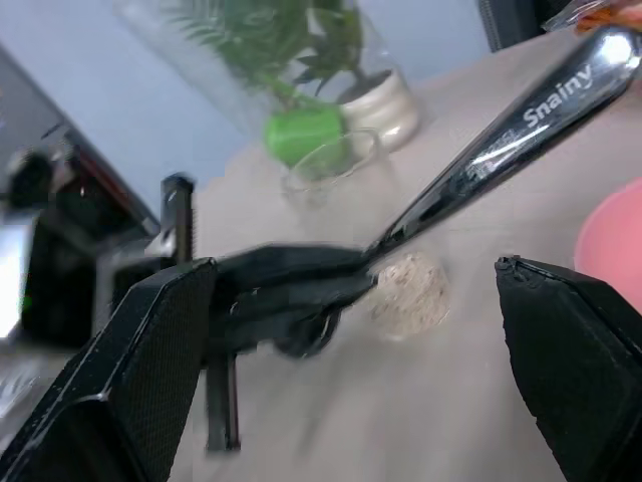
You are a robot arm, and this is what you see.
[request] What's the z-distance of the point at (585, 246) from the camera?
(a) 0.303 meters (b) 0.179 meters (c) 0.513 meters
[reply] b
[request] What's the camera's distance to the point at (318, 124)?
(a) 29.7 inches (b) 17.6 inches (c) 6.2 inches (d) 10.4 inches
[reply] b
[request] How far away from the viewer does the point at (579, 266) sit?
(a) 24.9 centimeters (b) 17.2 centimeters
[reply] b
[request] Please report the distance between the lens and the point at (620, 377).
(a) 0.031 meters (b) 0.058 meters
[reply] b
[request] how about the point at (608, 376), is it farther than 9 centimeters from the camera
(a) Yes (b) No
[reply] b
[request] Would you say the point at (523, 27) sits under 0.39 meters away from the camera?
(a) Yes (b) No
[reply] b
